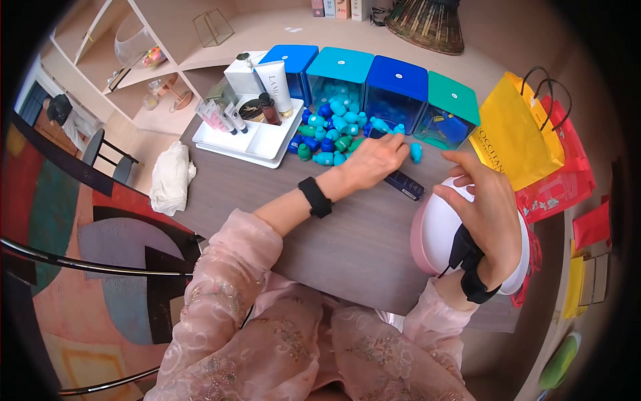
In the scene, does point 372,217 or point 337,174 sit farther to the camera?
point 372,217

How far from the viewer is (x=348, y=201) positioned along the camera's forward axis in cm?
38.4

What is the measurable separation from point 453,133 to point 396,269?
30.2 centimetres

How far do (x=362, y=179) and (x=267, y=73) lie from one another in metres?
0.273

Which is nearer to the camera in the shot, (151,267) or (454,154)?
(454,154)

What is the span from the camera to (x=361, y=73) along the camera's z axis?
33.0cm

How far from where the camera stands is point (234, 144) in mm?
452

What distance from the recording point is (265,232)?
27.3cm

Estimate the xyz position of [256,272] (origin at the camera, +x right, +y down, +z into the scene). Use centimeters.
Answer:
(-7.9, 8.9, 27.2)

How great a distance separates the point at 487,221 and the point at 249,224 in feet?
0.900

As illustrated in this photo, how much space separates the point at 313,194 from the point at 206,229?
285mm

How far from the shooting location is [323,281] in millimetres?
354

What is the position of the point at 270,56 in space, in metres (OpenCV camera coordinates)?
(-0.100, -0.361, 0.380)

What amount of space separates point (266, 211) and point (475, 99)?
1.562 feet

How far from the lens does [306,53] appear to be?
0.368m

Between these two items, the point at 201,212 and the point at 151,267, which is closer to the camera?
the point at 201,212

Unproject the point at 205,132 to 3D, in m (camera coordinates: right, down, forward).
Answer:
(-0.289, -0.206, 0.474)

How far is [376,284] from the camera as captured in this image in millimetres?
340

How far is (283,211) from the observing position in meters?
0.283

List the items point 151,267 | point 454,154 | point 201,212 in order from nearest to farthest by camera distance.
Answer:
1. point 454,154
2. point 201,212
3. point 151,267

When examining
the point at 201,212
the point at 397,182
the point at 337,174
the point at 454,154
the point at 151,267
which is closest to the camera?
the point at 454,154

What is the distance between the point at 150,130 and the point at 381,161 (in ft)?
6.567

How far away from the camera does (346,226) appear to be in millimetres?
374
